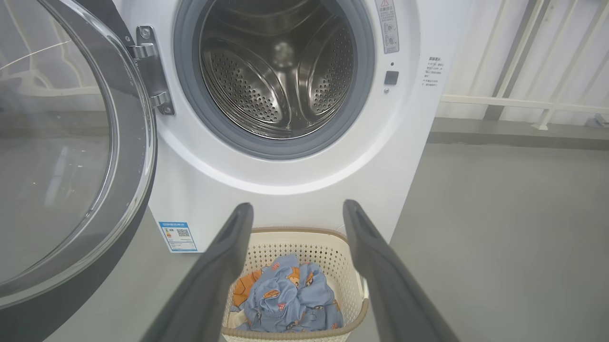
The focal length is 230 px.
depth of the cream basket at x=354, y=285: 0.44 meters.
the white washing machine at x=295, y=189 distance from lens: 0.50 meters.
the spot at pixel x=535, y=23 farther than the spot at pixel x=540, y=255 by: 0.44 meters.
farthest of the spot at pixel x=518, y=151 and the spot at pixel x=374, y=67: The spot at pixel x=518, y=151.
the spot at pixel x=207, y=158 depth: 0.46 meters.
